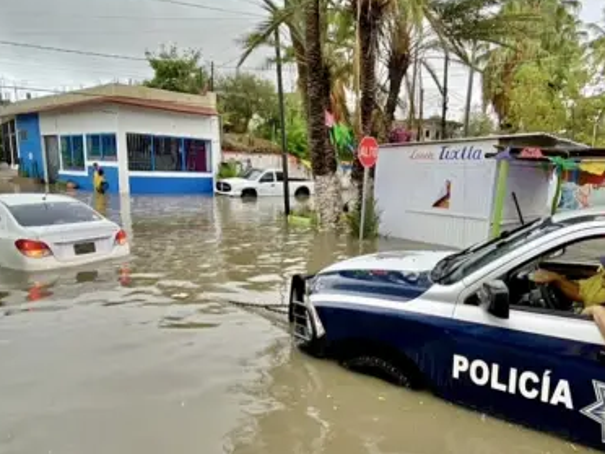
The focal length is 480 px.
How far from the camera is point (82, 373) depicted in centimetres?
442

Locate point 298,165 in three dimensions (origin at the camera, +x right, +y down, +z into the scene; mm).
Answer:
(-225, -4319, 34347)

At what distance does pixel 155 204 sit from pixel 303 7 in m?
12.1

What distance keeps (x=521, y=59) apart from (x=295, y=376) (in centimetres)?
1927

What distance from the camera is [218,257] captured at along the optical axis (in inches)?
381

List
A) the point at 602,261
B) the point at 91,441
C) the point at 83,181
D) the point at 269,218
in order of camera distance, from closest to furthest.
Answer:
the point at 602,261 < the point at 91,441 < the point at 269,218 < the point at 83,181

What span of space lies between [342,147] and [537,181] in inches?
207

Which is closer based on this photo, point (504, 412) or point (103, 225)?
point (504, 412)

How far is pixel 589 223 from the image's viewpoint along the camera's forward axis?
9.42 ft

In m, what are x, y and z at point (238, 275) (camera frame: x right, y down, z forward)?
(-1.07, 0.83, 8.25)

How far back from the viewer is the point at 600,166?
328 inches

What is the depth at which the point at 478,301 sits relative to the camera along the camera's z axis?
304 centimetres

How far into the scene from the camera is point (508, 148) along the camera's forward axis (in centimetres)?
898

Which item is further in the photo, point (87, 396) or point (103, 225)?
point (103, 225)

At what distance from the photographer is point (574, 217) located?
311 cm

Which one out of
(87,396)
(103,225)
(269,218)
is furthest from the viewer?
(269,218)

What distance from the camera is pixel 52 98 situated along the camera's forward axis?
27.6m

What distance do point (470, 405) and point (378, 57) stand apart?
35.4ft

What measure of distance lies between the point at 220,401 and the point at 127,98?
2235cm

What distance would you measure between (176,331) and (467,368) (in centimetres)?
347

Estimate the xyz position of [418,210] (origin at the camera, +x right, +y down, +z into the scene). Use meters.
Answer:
(2.87, -0.39, 11.71)

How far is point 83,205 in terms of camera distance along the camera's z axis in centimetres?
850

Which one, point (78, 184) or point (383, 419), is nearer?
point (383, 419)
